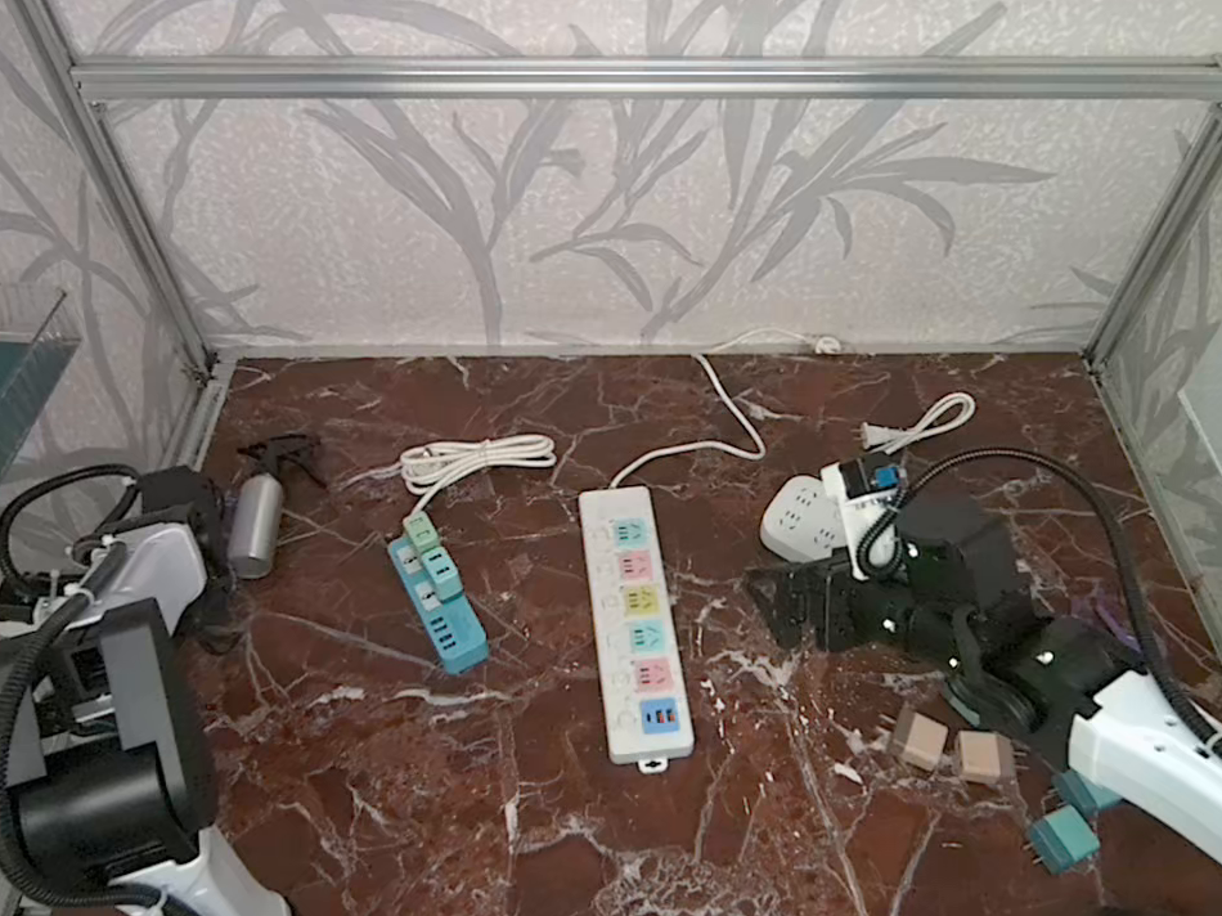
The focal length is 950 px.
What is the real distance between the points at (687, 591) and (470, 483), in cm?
28.6
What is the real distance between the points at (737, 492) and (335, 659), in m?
0.482
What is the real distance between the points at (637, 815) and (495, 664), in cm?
20.7
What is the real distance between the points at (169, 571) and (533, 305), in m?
0.690
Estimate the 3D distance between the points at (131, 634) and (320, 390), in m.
0.747
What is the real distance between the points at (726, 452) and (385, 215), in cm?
49.2
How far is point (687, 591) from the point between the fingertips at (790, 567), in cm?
22.3
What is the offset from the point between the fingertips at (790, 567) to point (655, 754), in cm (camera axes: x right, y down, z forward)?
-11.3, 18.6, 7.5
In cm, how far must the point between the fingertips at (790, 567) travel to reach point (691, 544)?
25.6
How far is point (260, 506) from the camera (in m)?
1.055
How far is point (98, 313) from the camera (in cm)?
106.7
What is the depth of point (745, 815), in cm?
87.1
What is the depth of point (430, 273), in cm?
119.4
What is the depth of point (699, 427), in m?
1.175
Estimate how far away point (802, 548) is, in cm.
102.4
